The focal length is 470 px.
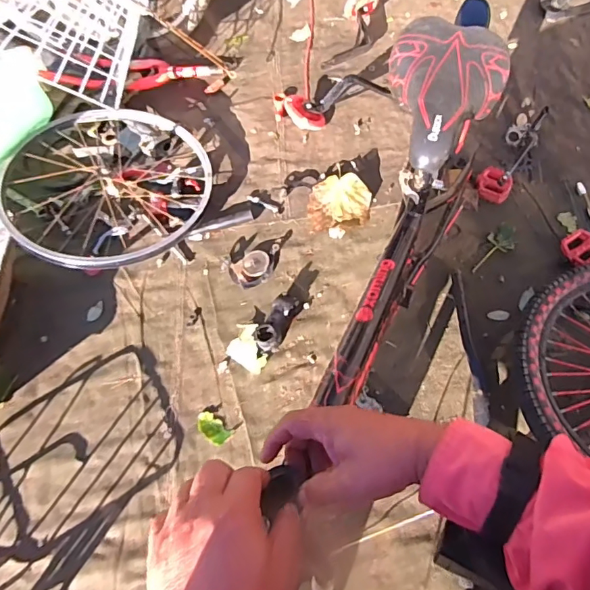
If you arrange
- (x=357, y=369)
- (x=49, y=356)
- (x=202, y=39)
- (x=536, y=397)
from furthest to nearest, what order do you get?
(x=202, y=39) → (x=49, y=356) → (x=536, y=397) → (x=357, y=369)

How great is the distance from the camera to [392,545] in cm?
77.4

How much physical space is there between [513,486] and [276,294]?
0.71m

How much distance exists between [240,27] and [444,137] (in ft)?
3.71

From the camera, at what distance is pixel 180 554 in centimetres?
34.9

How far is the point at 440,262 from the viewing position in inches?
37.03

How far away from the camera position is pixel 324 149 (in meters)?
1.12

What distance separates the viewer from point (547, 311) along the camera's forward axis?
81.8cm

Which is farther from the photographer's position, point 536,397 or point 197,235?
point 197,235

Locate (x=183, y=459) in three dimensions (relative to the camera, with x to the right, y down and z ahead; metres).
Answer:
(-0.182, 0.279, 0.906)

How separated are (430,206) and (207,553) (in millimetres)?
603

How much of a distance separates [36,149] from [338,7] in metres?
0.88

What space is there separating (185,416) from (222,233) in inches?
15.12

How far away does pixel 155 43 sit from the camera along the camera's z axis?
129.8cm

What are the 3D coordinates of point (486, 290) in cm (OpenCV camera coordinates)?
(39.7, -1.0, 92.1)

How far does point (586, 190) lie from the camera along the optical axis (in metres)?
0.96

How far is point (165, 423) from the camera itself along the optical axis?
36.64 inches

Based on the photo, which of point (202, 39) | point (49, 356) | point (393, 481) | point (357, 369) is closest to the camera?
point (393, 481)

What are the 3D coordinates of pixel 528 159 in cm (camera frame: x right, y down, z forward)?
(54.2, -31.5, 99.2)

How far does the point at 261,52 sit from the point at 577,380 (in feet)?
3.72

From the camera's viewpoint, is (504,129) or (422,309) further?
(504,129)

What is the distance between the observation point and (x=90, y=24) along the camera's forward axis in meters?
1.17
